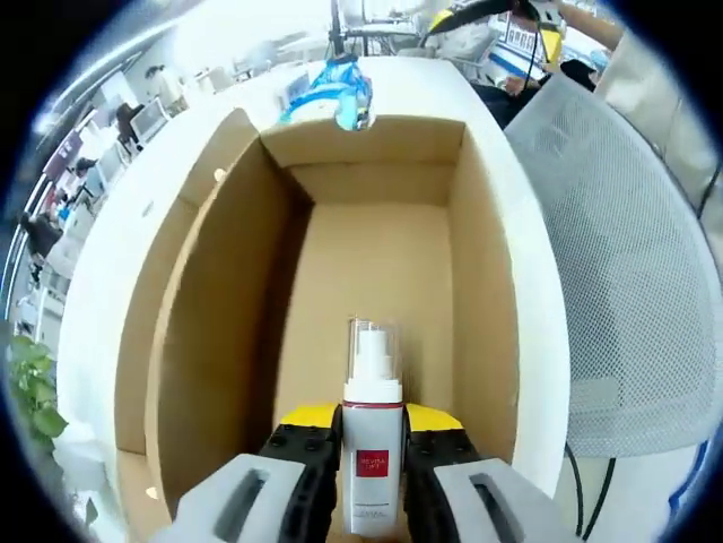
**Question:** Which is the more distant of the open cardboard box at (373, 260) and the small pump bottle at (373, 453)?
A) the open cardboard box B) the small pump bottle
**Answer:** A) the open cardboard box

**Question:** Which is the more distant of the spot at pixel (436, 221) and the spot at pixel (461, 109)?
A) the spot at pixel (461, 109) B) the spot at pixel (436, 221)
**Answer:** A) the spot at pixel (461, 109)

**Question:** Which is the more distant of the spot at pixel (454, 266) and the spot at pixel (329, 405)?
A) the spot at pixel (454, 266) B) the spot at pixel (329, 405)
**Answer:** A) the spot at pixel (454, 266)

